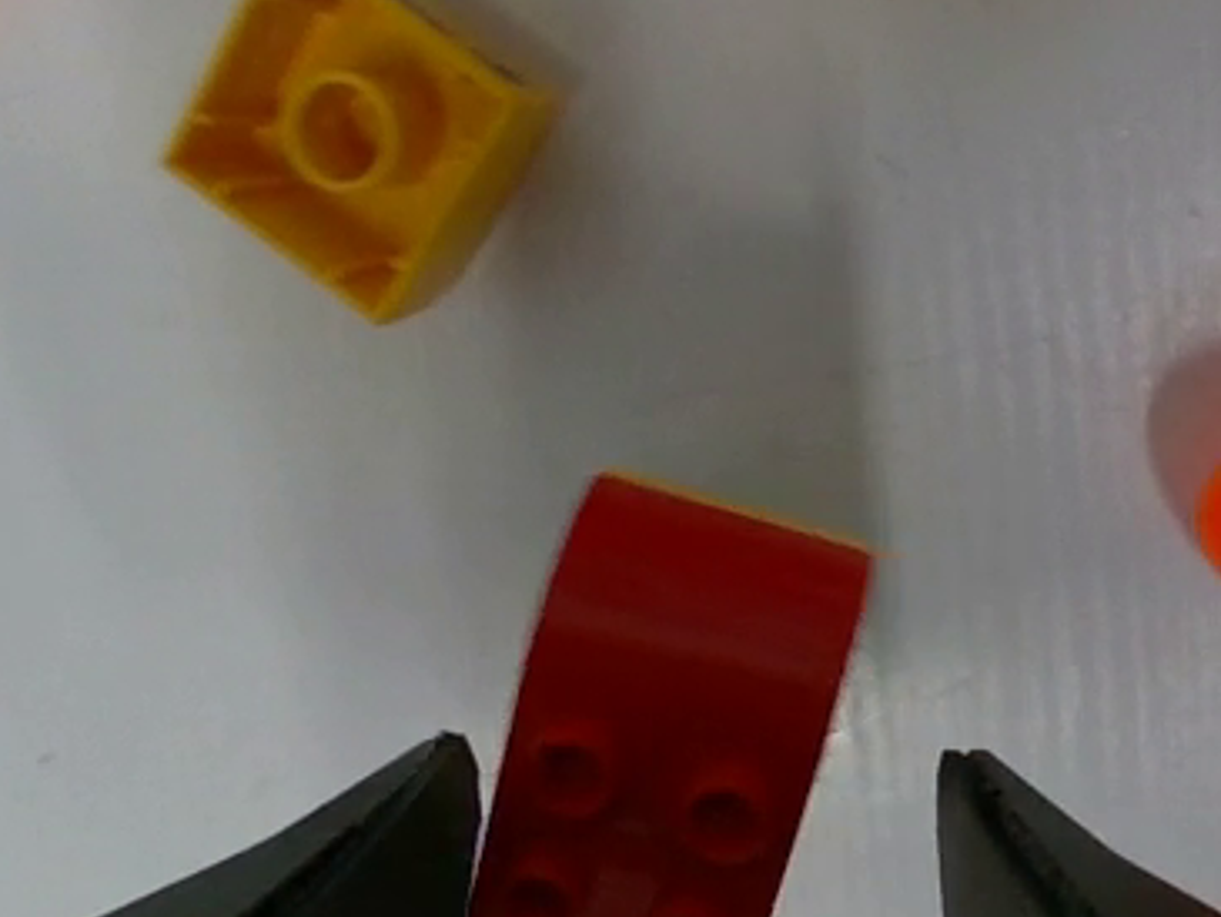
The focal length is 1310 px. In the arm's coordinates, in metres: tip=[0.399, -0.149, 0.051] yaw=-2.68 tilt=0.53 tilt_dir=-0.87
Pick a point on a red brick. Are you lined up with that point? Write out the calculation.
Red brick: pixel (667, 758)
Going straight down, the gripper lands at: (703, 776)
Gap right in the picture ≈ -0.001 m
Gap up in the picture ≈ 0.009 m
Picture right, in the arm's axes = (cos(yaw), sin(yaw)) = (cos(-2.68), sin(-2.68)) = (-0.895, -0.445)
Picture up, in the arm's axes = (-sin(yaw), cos(yaw)) = (0.445, -0.895)
Move = gap right · picture right + gap up · picture up = -0.001 · (-0.895, -0.445) + 0.009 · (0.445, -0.895) = (0.005, -0.008) m
Target = tip + move = (0.399, -0.149) + (0.005, -0.008) = (0.404, -0.157) m
Length of the move = √(0.005² + (-0.008)²) = 0.009 m
Lined up (within 0.02 m)? 0.009 < 0.02, so yes
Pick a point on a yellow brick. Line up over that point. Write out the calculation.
Yellow brick: pixel (349, 118)
Going straight down, the gripper lands at: (703, 776)
Gap right in the picture ≈ -0.047 m
Gap up in the picture ≈ 0.070 m
Picture right, in the arm's axes = (cos(yaw), sin(yaw)) = (cos(-2.68), sin(-2.68)) = (-0.895, -0.445)
Picture up, in the arm's axes = (-sin(yaw), cos(yaw)) = (0.445, -0.895)
Move = gap right · picture right + gap up · picture up = -0.047 · (-0.895, -0.445) + 0.070 · (0.445, -0.895) = (0.073, -0.042) m
Target = tip + move = (0.399, -0.149) + (0.073, -0.042) = (0.472, -0.191) m
Length of the move = √(0.073² + (-0.042)²) = 0.084 m
Lined up to begin with (within 0.02 m)? 0.084 ≥ 0.02, so no
